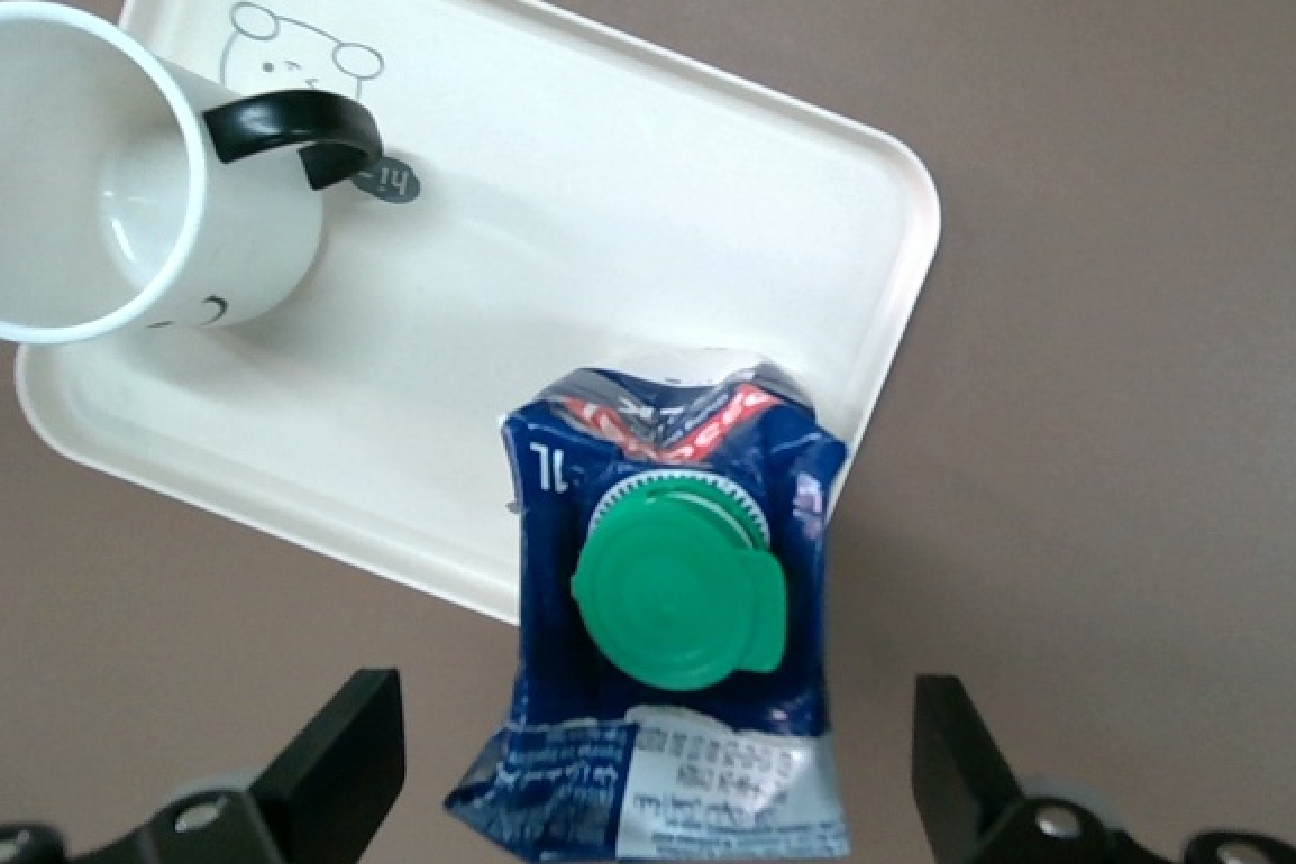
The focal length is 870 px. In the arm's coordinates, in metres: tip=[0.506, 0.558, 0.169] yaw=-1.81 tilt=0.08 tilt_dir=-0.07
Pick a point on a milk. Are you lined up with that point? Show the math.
Milk: at (674, 591)
Spot straight below the gripper: (667, 696)
Offset right in the image ≈ 0.003 m
Offset up in the image ≈ 0.029 m
Image right, in the arm's axes = (cos(yaw), sin(yaw)) = (cos(-1.81), sin(-1.81)) = (-0.237, -0.972)
Image up, in the arm's axes = (-sin(yaw), cos(yaw)) = (0.972, -0.237)
Move = offset right × image right + offset up × image up = 0.003 × (-0.237, -0.972) + 0.029 × (0.972, -0.237) = (0.027, -0.010) m
New position = tip + move = (0.506, 0.558) + (0.027, -0.010) = (0.533, 0.548) m
Distance to move = √(0.027² + (-0.010)²) = 0.029 m
Lined up (within 0.02 m)? 0.029 ≥ 0.02, so no
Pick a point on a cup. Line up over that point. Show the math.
Cup: at (113, 176)
Spot straight below the gripper: (667, 696)
Offset right in the image ≈ -0.218 m
Offset up in the image ≈ 0.133 m
Image right, in the arm's axes = (cos(yaw), sin(yaw)) = (cos(-1.81), sin(-1.81)) = (-0.237, -0.972)
Image up, in the arm's axes = (-sin(yaw), cos(yaw)) = (0.972, -0.237)
Move = offset right × image right + offset up × image up = -0.218 × (-0.237, -0.972) + 0.133 × (0.972, -0.237) = (0.181, 0.180) m
New position = tip + move = (0.506, 0.558) + (0.181, 0.180) = (0.687, 0.738) m
Distance to move = √(0.181² + 0.180²) = 0.255 m
Lined up before the move (within 0.02 m)? 0.255 ≥ 0.02, so no
